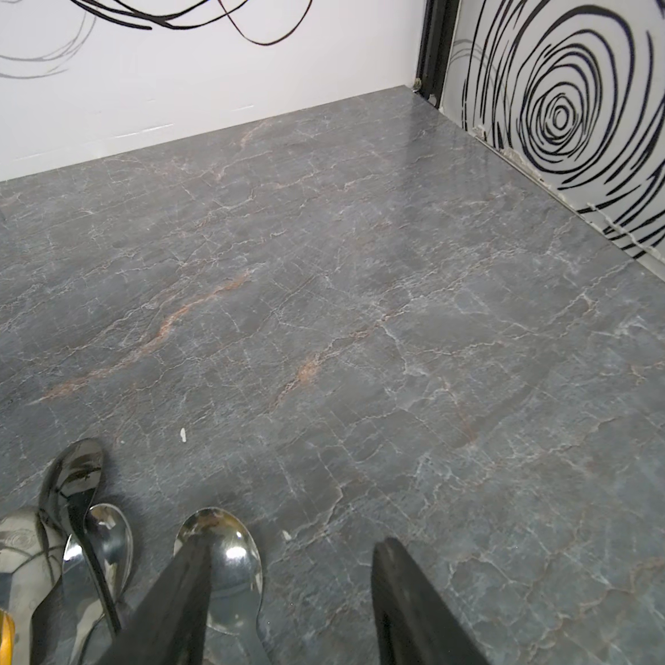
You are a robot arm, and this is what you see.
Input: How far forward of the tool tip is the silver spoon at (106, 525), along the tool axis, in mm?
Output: 69 mm
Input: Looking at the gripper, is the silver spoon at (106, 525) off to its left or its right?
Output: Left
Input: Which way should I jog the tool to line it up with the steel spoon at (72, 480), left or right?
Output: Left
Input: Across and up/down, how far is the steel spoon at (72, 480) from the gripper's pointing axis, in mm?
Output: Left: 122 mm and down: 72 mm
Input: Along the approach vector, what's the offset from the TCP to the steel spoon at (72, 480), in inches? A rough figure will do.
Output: 4 in
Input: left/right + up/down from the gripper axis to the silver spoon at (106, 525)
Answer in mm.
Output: Left: 93 mm and down: 75 mm
